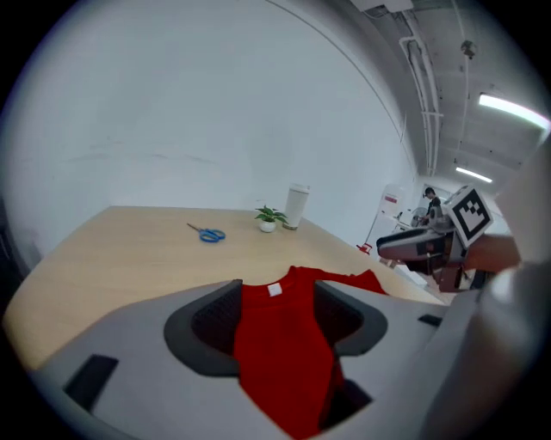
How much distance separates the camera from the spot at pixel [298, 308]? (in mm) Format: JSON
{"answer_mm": 186}
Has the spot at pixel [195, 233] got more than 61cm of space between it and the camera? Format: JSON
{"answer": false}
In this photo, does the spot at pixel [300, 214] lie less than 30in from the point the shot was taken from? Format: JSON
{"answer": true}
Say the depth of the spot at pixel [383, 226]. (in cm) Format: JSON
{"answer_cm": 158.5}
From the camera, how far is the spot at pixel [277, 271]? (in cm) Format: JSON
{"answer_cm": 28.0}
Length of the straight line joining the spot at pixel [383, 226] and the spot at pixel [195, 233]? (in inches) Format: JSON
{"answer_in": 85.5}
